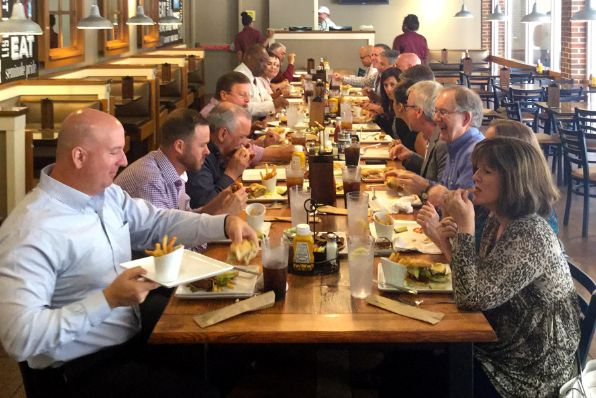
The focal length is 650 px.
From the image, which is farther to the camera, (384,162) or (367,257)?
(384,162)

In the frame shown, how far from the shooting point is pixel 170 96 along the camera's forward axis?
28.2ft

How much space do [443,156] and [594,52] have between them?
6.30 metres

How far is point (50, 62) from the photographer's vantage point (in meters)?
5.88

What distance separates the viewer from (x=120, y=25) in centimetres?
845

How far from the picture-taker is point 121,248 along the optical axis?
1.94 meters

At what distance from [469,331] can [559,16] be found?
9.90 metres

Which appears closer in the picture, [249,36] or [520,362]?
[520,362]

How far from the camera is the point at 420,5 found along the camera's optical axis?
14.2 m

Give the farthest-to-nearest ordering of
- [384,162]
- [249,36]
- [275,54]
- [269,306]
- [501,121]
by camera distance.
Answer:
[249,36], [275,54], [384,162], [501,121], [269,306]

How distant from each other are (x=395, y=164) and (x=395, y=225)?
132 centimetres

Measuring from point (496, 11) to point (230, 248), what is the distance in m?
10.7

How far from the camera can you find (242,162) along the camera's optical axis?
10.3 ft

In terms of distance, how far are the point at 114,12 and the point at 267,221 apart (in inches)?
256

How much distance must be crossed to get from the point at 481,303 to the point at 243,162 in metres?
1.69

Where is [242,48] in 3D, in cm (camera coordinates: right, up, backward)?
(-95, 255, -1102)

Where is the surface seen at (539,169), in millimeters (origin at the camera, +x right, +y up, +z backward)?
(692, 84, -1855)

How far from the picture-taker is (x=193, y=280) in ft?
5.49

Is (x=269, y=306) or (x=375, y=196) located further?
(x=375, y=196)

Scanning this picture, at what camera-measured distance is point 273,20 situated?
12.2 metres

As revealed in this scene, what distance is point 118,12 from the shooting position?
8250 mm

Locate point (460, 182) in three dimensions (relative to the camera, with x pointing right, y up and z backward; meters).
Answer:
(0.70, 0.07, -2.79)

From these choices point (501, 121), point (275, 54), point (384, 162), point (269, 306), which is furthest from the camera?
point (275, 54)
